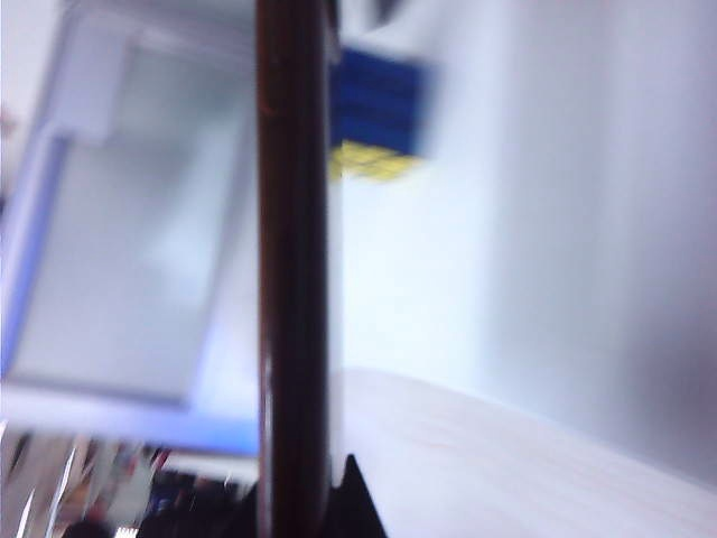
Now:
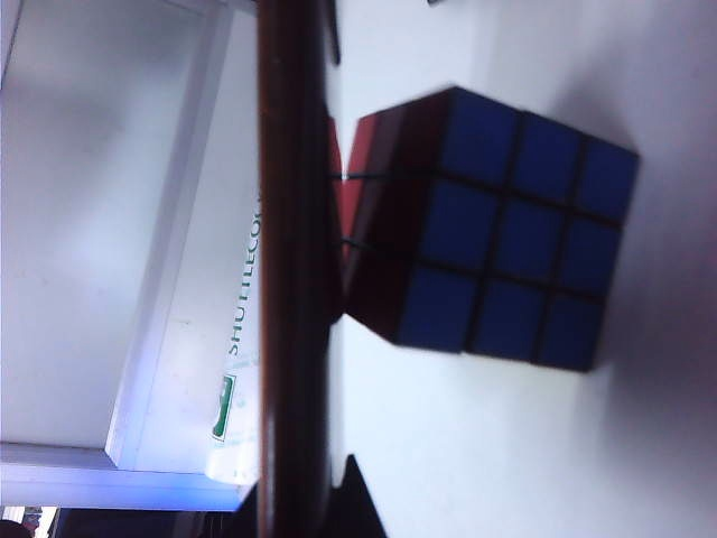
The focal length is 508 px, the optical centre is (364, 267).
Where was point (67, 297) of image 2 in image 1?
[158, 279]
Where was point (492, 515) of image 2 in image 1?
[401, 257]
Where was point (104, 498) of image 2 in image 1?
[183, 437]
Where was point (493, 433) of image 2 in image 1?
[403, 221]
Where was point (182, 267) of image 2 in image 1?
[242, 255]
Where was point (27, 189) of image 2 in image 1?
[131, 199]
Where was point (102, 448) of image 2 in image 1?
[182, 399]
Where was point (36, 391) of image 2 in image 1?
[134, 351]
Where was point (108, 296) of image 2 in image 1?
[187, 279]
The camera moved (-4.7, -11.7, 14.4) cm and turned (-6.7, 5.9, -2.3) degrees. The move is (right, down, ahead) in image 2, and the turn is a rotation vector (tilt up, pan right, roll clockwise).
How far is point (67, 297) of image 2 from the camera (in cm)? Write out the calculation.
Same point in image 1: (158, 279)
Lens distortion: small
Corrected for the turn = (158, 279) rotated by (6.7, -5.9, 2.3) degrees = (94, 209)
Shift in y = 209 - 297 = -88 px
Pixels from centre = 209 - 267 = -58 px
Depth = (focal length * move down - pixels from centre * move ahead) / shift = (508 * (-11.7) - (-58) * 14.4) / (-88) = (-5943.6 - (-835.2)) / (-88) = -5108.4 / (-88) = 58.0 cm
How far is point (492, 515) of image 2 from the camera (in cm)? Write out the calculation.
Same point in image 1: (401, 257)
Lens distortion: small
Corrected for the turn = (401, 257) rotated by (6.7, -5.9, 2.3) degrees = (350, 198)
Shift in y = 198 - 515 = -317 px
Pixels from centre = 198 - 267 = -69 px
Depth = (focal length * move down - pixels from centre * move ahead) / shift = (508 * (-11.7) - (-69) * 14.4) / (-317) = (-5943.6 - (-993.6)) / (-317) = -4950 / (-317) = 15.6 cm
